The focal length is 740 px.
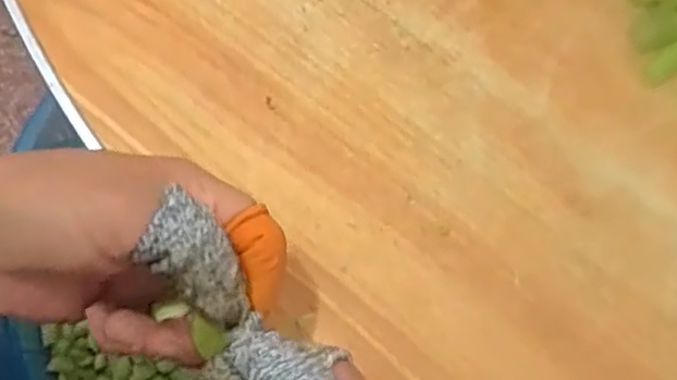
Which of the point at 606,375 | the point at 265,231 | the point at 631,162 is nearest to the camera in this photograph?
the point at 265,231

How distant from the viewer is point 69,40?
13.00 inches

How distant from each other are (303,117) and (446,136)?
63mm

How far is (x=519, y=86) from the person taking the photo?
0.348 m

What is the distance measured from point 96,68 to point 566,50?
21.5 cm

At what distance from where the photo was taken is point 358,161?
12.75 inches

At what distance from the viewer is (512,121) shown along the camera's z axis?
0.341 m

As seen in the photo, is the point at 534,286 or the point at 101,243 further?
the point at 534,286

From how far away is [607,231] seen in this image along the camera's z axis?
12.91 inches

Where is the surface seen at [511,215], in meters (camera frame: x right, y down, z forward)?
(0.072, 0.011, 0.326)

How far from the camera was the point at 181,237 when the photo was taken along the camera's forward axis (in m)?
0.211

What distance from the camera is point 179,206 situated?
0.213 metres

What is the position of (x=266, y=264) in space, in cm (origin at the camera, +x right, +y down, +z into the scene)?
(-2.4, 2.5, 24.6)

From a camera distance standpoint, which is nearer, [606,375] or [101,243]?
[101,243]

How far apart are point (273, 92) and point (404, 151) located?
6.3cm

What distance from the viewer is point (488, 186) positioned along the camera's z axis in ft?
1.078

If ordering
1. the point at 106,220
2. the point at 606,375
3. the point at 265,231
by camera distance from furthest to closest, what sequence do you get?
the point at 606,375 > the point at 265,231 > the point at 106,220

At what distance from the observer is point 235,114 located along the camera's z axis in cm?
32.4

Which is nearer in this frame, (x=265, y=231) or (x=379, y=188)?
(x=265, y=231)

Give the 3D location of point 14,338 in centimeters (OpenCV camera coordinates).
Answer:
(-19.4, 8.9, 42.8)

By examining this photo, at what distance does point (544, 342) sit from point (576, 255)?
0.131 feet

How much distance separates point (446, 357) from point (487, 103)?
115 millimetres

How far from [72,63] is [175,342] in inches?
6.10
